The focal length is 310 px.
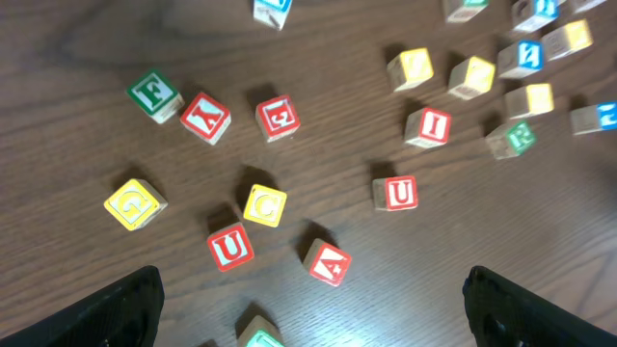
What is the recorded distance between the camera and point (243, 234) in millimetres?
258

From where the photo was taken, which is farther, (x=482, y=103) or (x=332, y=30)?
(x=482, y=103)

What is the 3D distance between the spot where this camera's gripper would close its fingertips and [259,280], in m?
0.209

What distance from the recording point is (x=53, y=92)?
263mm

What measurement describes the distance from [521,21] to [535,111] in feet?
0.363

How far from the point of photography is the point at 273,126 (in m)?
0.271

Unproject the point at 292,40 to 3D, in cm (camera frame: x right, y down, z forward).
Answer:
(-1.8, -13.3, 31.2)

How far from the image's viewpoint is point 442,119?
306 mm

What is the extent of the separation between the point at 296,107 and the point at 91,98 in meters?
0.181

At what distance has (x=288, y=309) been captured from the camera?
29.3 centimetres

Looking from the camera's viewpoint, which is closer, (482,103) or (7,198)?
(7,198)

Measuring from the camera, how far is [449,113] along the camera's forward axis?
34.4 centimetres

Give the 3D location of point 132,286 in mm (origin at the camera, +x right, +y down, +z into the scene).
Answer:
(-46, 29, 80)

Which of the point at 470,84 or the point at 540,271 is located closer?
the point at 470,84

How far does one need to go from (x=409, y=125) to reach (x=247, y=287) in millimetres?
226

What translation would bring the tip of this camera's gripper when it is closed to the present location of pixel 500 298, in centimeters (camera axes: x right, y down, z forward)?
(4.9, -0.3, -1.7)

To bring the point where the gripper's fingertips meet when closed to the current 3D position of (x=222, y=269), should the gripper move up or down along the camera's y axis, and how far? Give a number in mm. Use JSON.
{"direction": "down", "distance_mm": 44}

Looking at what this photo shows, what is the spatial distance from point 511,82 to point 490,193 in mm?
135

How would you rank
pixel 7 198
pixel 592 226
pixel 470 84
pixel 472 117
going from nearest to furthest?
pixel 7 198
pixel 470 84
pixel 472 117
pixel 592 226

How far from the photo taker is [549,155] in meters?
0.370

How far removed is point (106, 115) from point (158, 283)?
0.774 ft

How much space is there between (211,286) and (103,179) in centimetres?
13.1

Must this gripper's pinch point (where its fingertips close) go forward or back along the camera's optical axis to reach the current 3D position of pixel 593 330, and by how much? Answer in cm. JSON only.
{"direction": "back", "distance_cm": 3.6}

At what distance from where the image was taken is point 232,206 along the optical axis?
288 millimetres

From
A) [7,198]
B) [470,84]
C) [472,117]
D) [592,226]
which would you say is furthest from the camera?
[592,226]

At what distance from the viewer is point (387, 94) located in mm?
330

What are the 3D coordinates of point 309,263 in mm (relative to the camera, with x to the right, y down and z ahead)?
(-1, 78, 274)
